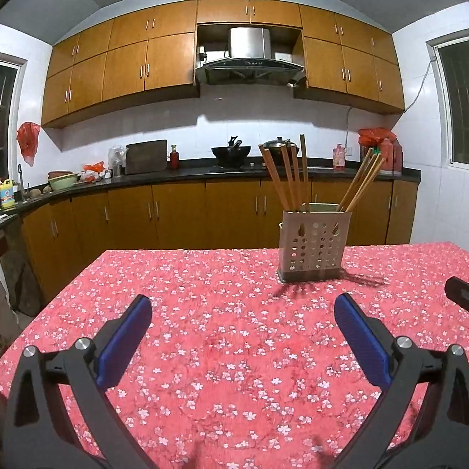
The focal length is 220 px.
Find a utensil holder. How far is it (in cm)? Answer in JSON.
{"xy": [313, 238], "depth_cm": 40.2}
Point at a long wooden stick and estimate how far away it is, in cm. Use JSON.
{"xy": [355, 184], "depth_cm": 34.8}
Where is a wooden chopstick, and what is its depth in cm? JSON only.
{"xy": [273, 170], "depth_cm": 33.0}
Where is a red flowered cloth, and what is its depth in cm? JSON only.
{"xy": [243, 370], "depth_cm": 23.5}
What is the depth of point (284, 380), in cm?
21.8
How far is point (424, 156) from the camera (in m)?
1.458
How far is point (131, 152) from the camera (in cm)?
180.5
